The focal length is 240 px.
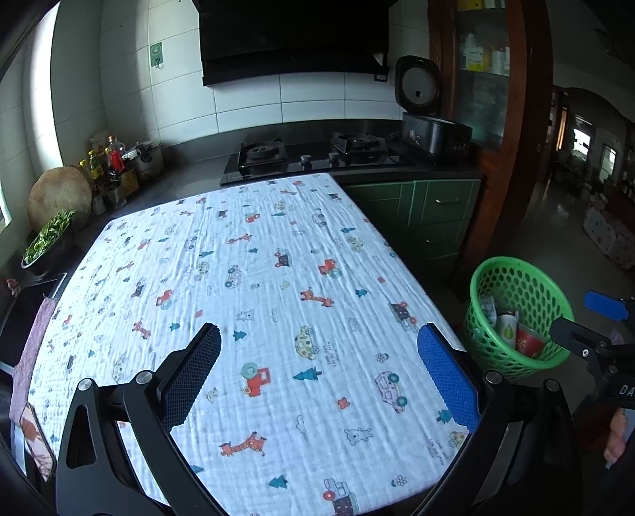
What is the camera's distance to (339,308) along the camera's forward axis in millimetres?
336

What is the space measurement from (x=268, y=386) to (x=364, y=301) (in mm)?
177

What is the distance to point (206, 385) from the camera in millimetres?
241

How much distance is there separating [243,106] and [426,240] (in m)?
1.09

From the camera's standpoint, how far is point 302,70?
0.90 meters

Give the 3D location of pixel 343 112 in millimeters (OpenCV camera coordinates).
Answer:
(121, -751, 1116)

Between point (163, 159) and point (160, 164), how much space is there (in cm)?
11.6

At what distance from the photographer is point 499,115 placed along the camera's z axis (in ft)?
2.46

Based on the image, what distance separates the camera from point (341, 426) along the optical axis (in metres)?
0.21

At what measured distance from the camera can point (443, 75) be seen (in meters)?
0.93

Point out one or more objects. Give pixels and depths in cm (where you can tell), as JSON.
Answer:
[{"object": "pale cup", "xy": [507, 326], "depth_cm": 36.4}, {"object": "red cup", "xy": [530, 342]}]

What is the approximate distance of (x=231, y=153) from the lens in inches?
43.52

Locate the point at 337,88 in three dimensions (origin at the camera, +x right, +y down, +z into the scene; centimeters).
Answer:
(8.7, -84.8, 102.9)

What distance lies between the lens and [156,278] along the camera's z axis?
0.39 m

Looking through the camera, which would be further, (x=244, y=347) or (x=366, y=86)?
(x=366, y=86)

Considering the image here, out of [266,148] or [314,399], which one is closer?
[314,399]

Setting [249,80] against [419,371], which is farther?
[249,80]

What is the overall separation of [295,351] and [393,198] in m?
0.75
